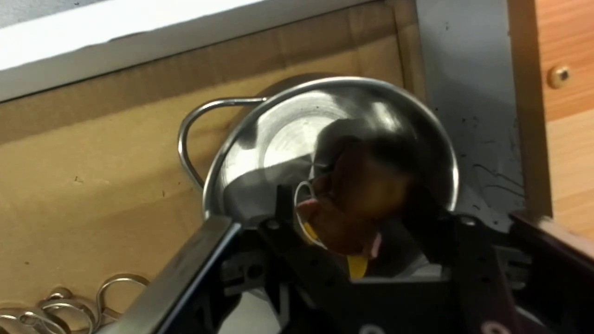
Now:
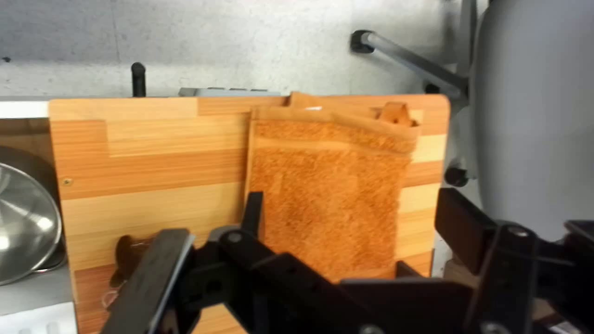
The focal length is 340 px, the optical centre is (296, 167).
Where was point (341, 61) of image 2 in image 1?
out of view
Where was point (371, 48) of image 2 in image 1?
out of view
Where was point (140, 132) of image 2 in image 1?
out of view
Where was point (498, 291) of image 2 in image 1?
on the gripper
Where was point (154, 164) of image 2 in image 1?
out of view
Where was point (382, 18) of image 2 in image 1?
out of view
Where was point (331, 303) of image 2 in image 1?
on the gripper
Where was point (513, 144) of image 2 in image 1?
out of view
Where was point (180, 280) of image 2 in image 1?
on the gripper
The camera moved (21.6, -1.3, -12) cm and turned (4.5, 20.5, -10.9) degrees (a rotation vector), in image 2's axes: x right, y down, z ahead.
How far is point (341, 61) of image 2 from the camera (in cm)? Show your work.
Same point in image 1: out of view, so can't triangulate
Depth by eye ≈ 102.4 cm
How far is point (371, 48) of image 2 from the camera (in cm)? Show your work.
Same point in image 1: out of view, so can't triangulate
Depth by eye ≈ 102.4 cm
